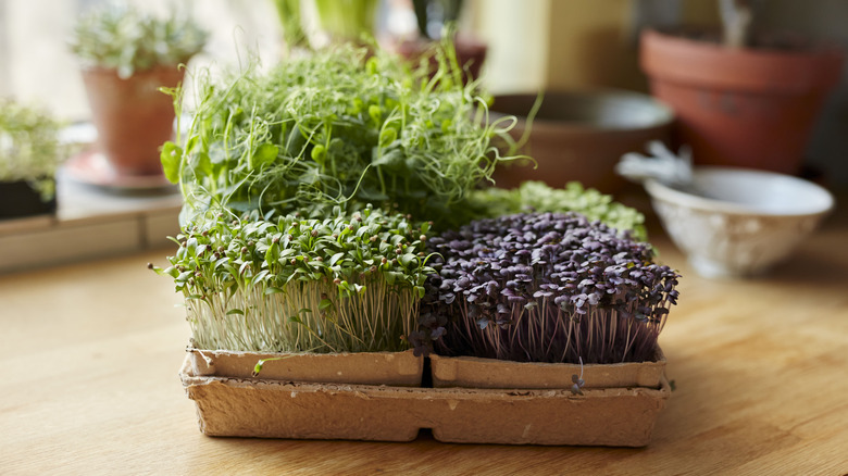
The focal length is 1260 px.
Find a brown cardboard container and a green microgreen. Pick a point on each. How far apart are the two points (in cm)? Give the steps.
Brown cardboard container: at (424, 413), depth ≈ 64.4 cm
Green microgreen: at (338, 136), depth ≈ 69.4 cm
Difference across the image ≈ 15.3 cm
Depth difference = 69.4 - 64.4 = 5.0 cm
Total distance = sqrt(difference across the image^2 + depth difference^2) = sqrt(15.3^2 + 5.0^2) = 16.1 cm
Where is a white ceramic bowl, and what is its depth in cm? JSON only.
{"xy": [738, 218], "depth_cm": 84.2}
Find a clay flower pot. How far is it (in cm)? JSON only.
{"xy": [740, 98], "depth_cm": 97.5}
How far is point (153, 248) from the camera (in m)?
0.921
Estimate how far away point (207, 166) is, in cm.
67.3
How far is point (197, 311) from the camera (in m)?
0.637
